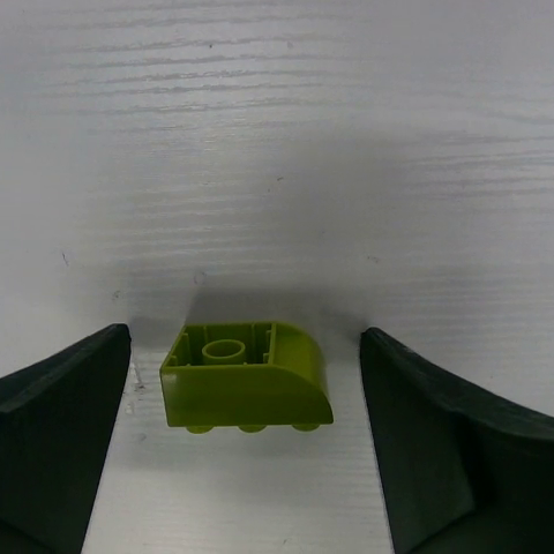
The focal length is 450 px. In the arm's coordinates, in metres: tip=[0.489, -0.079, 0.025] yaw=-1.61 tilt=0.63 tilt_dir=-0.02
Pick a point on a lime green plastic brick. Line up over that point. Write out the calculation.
Lime green plastic brick: pixel (246, 375)
Where the gripper would land: (241, 335)
Error right in the image ~ 0.003 m
Error up in the image ~ -0.001 m
Image right, in the arm's axes = (cos(yaw), sin(yaw)) = (cos(-1.61), sin(-1.61)) = (-0.039, -0.999)
Image up, in the arm's axes = (-sin(yaw), cos(yaw)) = (0.999, -0.039)
Move = error right * image right + error up * image up = 0.003 * (-0.039, -0.999) + (-0.001) * (0.999, -0.039) = (-0.001, -0.003) m
Goal = tip + move = (0.489, -0.079) + (-0.001, -0.003) = (0.488, -0.082) m
Length of the move = sqrt((-0.001)**2 + (-0.003)**2) = 0.003 m
Lined up already (within 0.02 m)? 0.003 < 0.02, so yes
